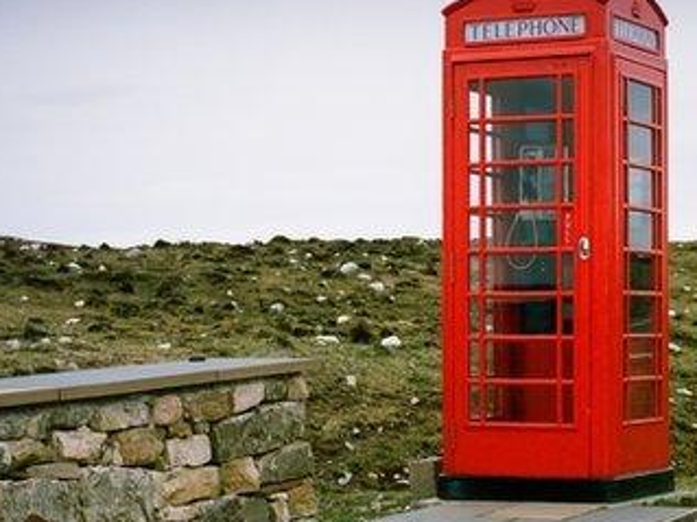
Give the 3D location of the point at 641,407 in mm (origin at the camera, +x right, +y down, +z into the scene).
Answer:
(1682, 842, 9860)

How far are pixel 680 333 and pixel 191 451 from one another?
934 cm

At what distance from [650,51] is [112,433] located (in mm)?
3970

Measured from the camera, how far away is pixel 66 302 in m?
16.8

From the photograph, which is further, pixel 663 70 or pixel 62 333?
pixel 62 333

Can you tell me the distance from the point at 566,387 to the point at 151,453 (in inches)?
100

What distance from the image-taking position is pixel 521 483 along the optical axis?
969 centimetres

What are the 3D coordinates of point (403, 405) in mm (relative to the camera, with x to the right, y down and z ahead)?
(427, 1126, 13492)

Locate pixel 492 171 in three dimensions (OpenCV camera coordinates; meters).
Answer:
(0.81, -0.50, 9.67)

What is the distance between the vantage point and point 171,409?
27.1ft

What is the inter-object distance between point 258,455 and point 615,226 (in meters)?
2.31

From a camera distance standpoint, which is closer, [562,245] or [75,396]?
[75,396]

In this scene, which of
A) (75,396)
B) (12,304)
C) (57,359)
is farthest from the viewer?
(12,304)

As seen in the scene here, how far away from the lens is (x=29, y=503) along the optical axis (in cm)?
747

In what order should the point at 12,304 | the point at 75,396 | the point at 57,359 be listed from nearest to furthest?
the point at 75,396
the point at 57,359
the point at 12,304

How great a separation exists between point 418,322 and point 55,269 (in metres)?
4.18

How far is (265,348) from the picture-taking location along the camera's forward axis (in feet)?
48.0

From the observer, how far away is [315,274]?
1816 centimetres

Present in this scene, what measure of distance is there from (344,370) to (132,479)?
243 inches

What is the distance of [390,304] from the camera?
16.8 meters

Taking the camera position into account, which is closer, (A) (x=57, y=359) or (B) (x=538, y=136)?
(B) (x=538, y=136)

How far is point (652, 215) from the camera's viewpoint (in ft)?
32.5

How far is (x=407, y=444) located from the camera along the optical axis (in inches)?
502
